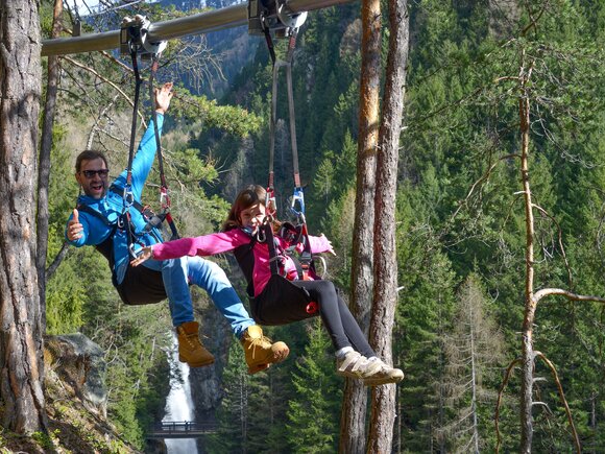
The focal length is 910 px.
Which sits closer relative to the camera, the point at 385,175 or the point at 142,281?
the point at 142,281

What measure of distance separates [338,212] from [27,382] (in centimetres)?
5619

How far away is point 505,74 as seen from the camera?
450 inches

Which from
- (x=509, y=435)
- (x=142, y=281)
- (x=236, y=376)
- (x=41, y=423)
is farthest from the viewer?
(x=236, y=376)

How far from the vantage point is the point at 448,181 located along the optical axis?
14.4 meters

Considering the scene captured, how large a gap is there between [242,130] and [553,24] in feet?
16.7

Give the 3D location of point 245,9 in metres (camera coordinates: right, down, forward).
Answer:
(-0.37, -1.40, 5.86)

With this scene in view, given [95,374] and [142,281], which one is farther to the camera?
[95,374]

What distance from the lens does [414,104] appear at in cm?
7631

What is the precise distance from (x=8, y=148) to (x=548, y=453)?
34.1m

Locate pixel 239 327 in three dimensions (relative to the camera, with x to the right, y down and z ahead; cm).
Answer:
(-37, 59, 532)

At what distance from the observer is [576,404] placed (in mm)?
38367

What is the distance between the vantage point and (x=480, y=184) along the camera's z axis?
1302 centimetres

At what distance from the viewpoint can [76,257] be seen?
3514cm

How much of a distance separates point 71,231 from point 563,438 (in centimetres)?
3341

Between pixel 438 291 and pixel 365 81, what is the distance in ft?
106

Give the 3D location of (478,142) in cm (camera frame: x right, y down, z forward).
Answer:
(249, -120, 1295)

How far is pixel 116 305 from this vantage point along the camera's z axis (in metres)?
33.1

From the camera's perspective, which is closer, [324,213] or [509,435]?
[509,435]

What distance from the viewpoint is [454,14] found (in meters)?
72.8

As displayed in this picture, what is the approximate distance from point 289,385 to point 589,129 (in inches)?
1614

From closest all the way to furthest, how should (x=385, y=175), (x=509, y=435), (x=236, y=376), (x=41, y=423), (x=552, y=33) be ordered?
(x=41, y=423) < (x=385, y=175) < (x=552, y=33) < (x=509, y=435) < (x=236, y=376)

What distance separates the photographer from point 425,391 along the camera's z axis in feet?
137
